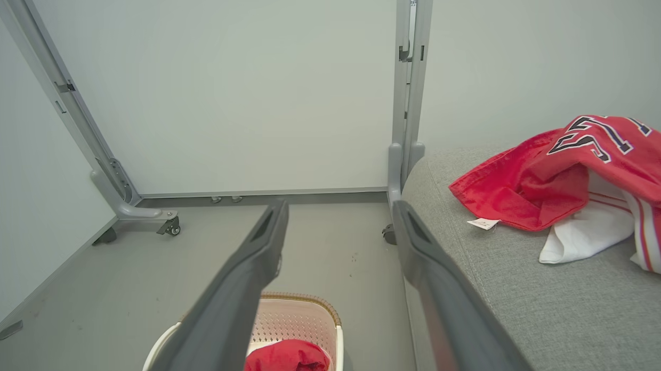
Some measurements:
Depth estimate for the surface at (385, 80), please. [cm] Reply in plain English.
From the viewpoint of this photo, the surface at (385, 80) is 70.4 centimetres away.
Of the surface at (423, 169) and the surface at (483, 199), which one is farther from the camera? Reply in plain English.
Of the surface at (483, 199) and the surface at (423, 169), the one farther from the camera is the surface at (423, 169).
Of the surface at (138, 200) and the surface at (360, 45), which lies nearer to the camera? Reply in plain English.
Looking at the surface at (138, 200) and the surface at (360, 45), what sits nearer the lens is the surface at (360, 45).
